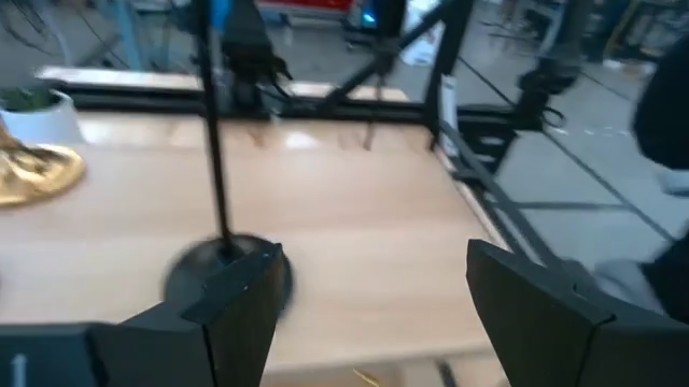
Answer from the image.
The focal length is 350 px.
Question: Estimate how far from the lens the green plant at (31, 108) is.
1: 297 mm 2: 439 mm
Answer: 2

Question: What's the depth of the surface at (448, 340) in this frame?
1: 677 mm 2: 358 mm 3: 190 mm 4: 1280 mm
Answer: 3

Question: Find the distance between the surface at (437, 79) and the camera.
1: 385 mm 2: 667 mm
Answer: 2

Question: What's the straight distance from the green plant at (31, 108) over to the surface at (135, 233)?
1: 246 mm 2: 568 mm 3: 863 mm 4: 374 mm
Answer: 4

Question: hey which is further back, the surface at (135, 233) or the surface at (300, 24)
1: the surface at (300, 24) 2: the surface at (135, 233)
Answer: 1

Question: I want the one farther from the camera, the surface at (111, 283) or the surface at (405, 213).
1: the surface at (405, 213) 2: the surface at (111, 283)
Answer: 1

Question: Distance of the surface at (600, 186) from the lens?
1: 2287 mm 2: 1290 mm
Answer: 1

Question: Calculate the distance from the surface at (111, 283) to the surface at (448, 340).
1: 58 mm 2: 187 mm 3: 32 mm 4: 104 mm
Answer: 2

